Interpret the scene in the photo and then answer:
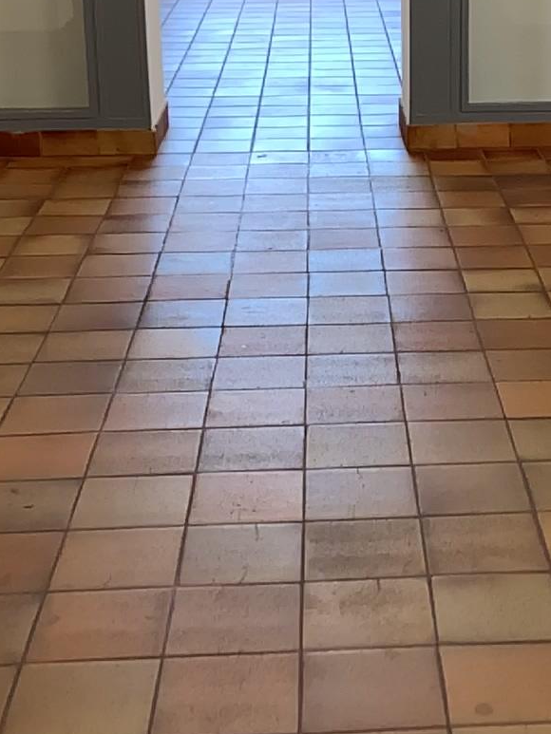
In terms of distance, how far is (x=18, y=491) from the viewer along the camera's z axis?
3511 millimetres

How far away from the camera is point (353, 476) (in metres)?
3.52

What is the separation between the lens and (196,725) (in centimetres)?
268

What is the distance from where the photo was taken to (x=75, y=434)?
3.77 metres

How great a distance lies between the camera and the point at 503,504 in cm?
336

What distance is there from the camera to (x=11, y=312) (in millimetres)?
4541

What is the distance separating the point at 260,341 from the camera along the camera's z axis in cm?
429
